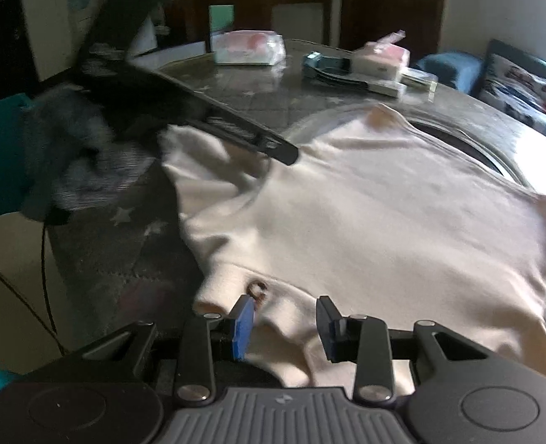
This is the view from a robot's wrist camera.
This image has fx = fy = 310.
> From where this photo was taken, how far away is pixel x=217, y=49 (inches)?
The camera is 22.0 in from pixel x=217, y=49.
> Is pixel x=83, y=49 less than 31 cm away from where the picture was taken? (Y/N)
Y
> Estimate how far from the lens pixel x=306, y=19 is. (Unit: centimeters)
225.4 cm or so.
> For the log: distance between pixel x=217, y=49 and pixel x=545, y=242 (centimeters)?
~63.9 cm
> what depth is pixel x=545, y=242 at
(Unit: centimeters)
Close to 21.5 cm.
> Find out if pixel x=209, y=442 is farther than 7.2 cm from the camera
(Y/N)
N
